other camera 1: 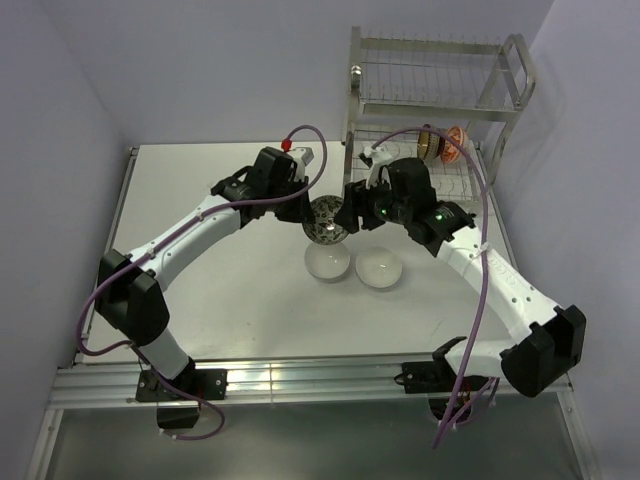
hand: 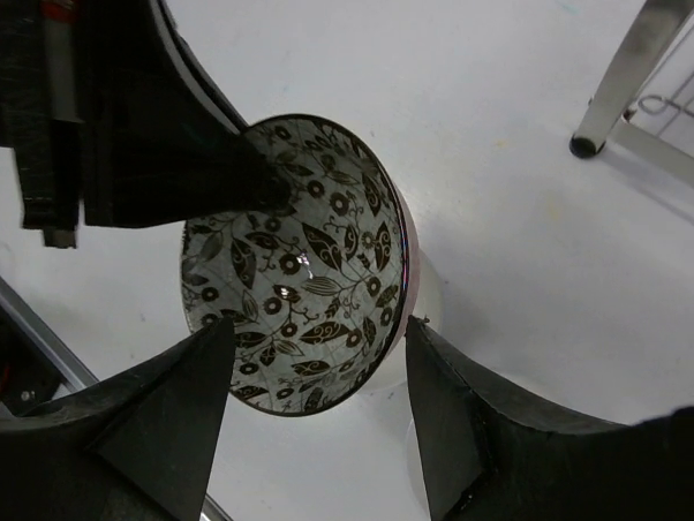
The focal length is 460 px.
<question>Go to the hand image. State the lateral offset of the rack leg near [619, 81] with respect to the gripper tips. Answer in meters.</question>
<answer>0.163 to the right</answer>
